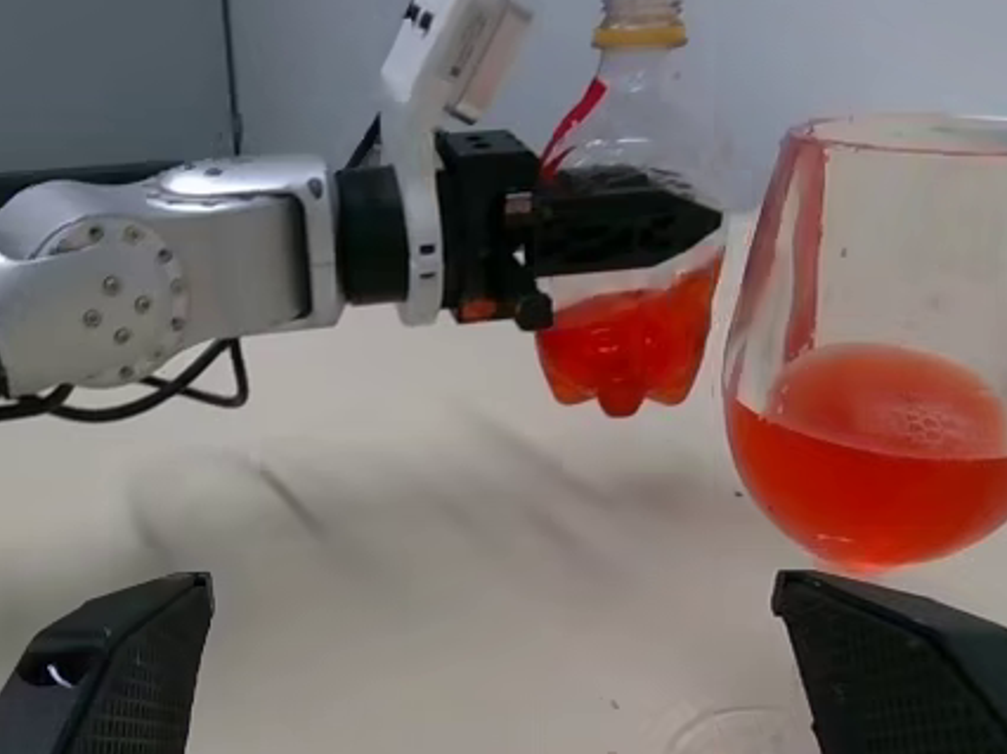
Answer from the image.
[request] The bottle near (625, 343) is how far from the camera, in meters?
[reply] The depth is 0.348 m.
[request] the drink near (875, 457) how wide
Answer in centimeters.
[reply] Roughly 5.5 cm.
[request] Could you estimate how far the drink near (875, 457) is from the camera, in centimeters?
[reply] Maybe 18.6 cm.
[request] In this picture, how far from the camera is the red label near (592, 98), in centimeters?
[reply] About 33.3 cm from the camera.
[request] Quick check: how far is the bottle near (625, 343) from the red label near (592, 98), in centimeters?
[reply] My estimate is 8.9 cm.
